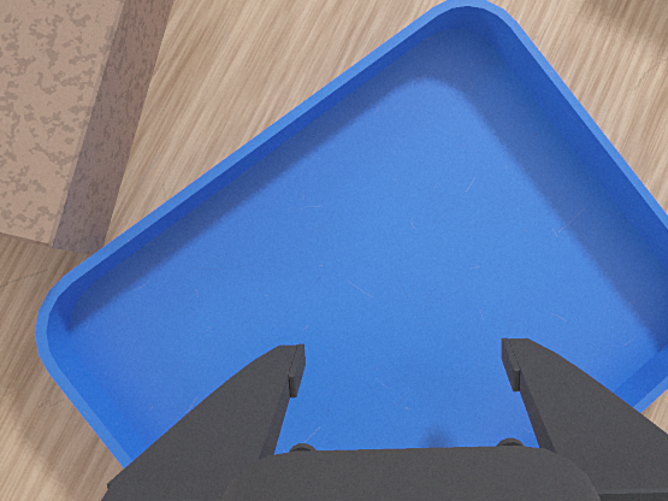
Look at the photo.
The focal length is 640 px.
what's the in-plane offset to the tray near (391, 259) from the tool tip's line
left 3 millimetres and up 16 millimetres
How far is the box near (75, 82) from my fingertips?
104 millimetres
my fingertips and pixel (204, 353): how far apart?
58 millimetres
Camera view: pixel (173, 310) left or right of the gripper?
left
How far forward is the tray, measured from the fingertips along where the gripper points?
27 millimetres
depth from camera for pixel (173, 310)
183 millimetres
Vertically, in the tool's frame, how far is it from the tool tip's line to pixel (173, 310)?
up 5 millimetres
